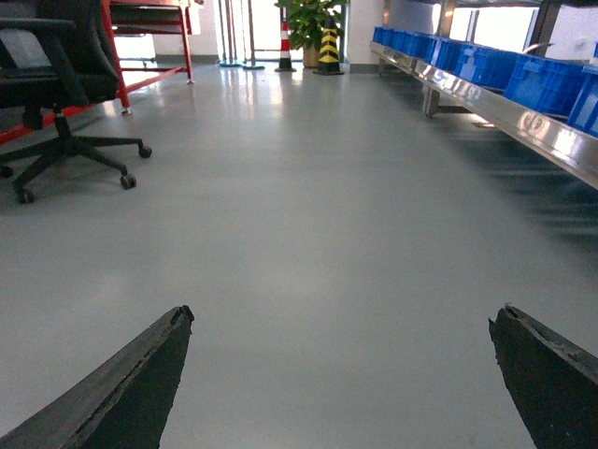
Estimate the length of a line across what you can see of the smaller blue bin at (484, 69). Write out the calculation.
Real span ≈ 15.2 cm
Edge pixels: (481, 85), (489, 48)
Apparent span = sqrt((489 - 481)^2 + (85 - 48)^2) = 38 px
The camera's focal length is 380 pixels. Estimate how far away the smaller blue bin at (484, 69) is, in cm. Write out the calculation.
Depth = focal length * real span / apparent span = 380 * 15.2 / 38 = 152.0 cm
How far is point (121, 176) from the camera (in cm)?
170.0
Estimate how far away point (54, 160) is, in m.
1.570
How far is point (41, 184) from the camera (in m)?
1.616
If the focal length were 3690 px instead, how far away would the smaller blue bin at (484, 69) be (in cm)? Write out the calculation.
Depth = focal length * real span / apparent span = 3690 * 15.2 / 38 = 1476.0 cm
